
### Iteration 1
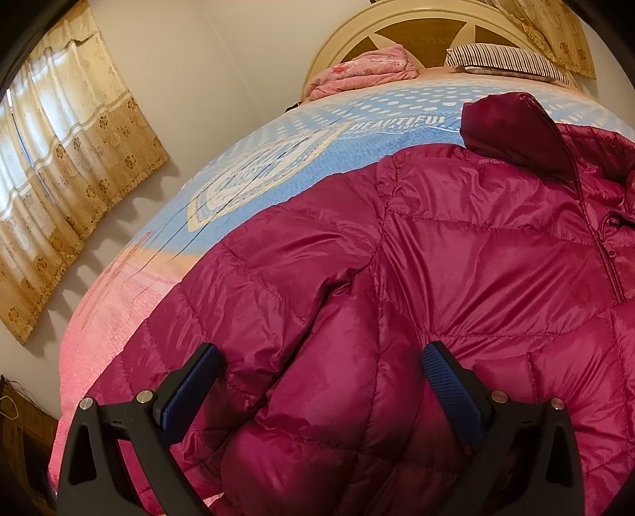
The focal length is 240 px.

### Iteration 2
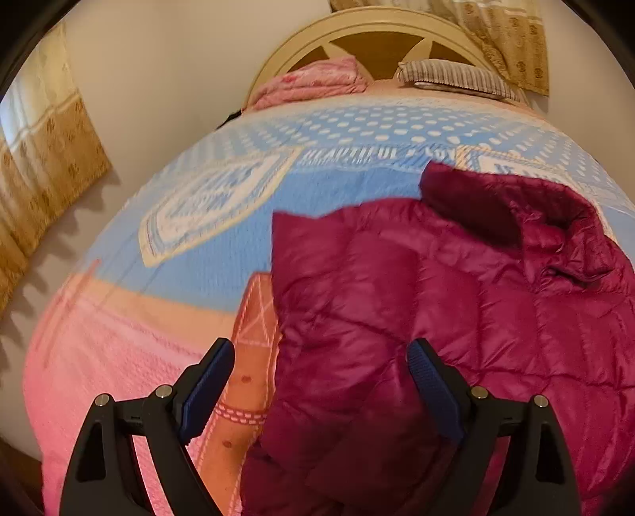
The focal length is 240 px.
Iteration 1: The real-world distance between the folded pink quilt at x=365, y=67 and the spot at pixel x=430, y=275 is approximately 1.181 m.
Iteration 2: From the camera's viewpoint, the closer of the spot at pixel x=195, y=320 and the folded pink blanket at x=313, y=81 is the spot at pixel x=195, y=320.
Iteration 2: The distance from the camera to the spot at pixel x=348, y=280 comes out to 0.151 m.
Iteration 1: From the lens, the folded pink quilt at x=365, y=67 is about 0.807 m away.
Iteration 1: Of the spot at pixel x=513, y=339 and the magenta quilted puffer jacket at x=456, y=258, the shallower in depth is the spot at pixel x=513, y=339.
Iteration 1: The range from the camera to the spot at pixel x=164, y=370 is 0.133 m.
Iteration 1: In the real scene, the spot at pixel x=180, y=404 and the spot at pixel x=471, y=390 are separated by 0.099 m, point to point.
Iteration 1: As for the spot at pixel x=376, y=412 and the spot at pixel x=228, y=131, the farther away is the spot at pixel x=228, y=131.
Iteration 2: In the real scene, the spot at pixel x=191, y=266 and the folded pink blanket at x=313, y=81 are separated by 1.062 m, point to point.
